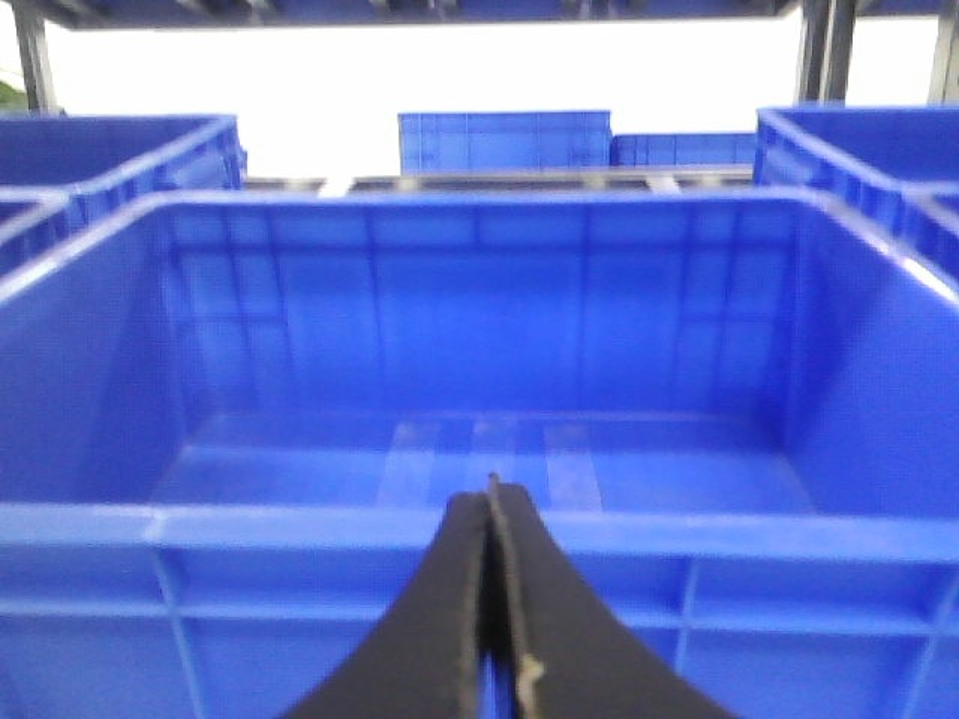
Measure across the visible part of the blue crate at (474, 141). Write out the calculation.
Actual size: about 42.4 cm
Opposite edges: (401, 143), (610, 139)
Size in pixels = sqrt((610 - 401)^2 + (143 - 139)^2) = 209 px
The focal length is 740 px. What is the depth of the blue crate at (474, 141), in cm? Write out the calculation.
Depth = focal length * actual size / size in pixels = 740 * 42.4 / 209 = 150.1 cm
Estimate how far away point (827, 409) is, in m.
0.420
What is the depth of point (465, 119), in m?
1.489
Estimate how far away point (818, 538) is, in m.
0.183
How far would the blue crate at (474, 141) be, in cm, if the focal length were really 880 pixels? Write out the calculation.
Depth = focal length * actual size / size in pixels = 880 * 42.4 / 209 = 178.5 cm
